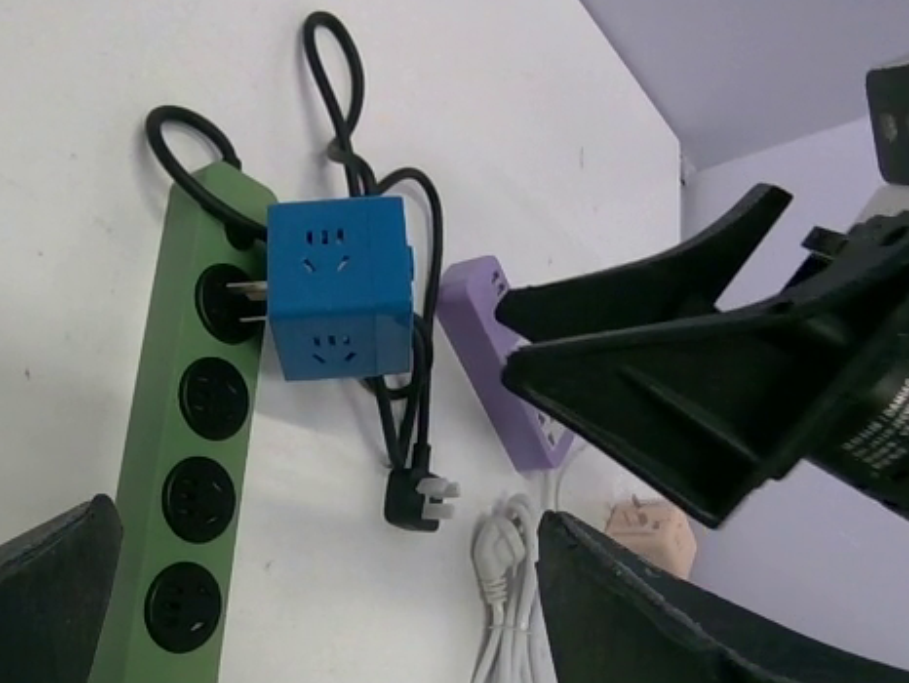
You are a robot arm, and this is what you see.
> To place the green power strip seen at (x=157, y=662) at the black plug seen at (x=418, y=494), which direction across the image would it travel, left or right?
right
> camera frame: the location of the black plug seen at (x=418, y=494) relative to the blue plug seen at (x=340, y=252), as left/right, up/down, forward/back distances? Answer in m.
right by 0.043 m / down by 0.111 m / forward by 0.138 m
> The green power strip seen at (x=157, y=662) is the target. Does the black plug seen at (x=418, y=494) need to go farther from the camera or closer to it to reach it? Answer with one word.
closer
